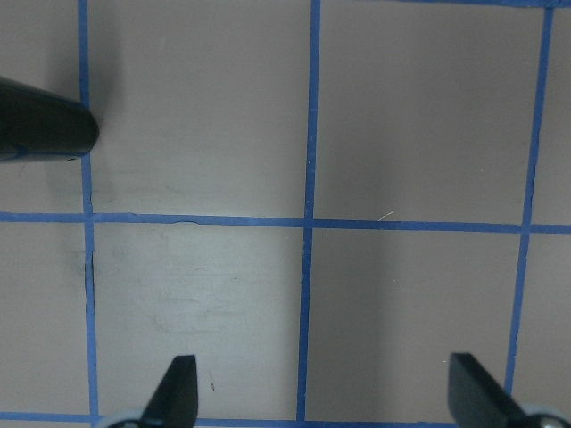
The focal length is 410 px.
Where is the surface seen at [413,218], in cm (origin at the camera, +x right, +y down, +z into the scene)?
(13.8, 0.2, 45.5)

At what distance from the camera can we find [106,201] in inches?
17.66

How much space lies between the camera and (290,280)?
462mm

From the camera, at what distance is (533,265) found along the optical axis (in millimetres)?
463

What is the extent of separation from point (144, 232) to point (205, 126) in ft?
0.440

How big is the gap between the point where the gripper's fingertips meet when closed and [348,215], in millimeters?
304

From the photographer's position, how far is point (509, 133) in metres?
0.444

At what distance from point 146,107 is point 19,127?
146 mm

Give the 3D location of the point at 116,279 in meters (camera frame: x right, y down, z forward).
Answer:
(-0.190, 0.071, 0.459)

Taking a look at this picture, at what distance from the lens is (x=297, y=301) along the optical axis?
0.465m

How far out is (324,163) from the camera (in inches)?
17.55

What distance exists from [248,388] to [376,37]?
1.350 ft

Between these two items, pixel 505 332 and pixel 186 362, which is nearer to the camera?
pixel 186 362

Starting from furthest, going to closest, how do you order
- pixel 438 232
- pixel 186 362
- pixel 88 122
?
pixel 438 232
pixel 88 122
pixel 186 362

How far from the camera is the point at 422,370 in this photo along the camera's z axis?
47.7 centimetres

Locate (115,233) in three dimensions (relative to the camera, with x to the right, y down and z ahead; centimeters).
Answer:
(-18.9, 1.9, 45.3)

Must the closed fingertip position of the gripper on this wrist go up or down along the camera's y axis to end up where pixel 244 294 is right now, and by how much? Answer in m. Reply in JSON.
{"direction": "down", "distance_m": 0.031}

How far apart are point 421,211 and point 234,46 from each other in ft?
0.872

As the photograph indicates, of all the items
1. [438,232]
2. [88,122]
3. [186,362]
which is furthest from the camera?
[438,232]

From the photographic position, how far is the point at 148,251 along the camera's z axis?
0.456 meters

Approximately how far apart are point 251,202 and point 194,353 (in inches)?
7.27

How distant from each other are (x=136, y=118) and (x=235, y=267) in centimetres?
19.1

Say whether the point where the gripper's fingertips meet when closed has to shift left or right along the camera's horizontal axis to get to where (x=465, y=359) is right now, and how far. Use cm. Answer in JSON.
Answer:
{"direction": "right", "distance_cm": 4.6}

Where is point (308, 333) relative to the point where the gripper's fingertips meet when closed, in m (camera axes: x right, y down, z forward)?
(0.011, 0.077, 0.310)

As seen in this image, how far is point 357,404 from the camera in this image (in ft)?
1.580

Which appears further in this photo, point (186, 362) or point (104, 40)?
point (104, 40)
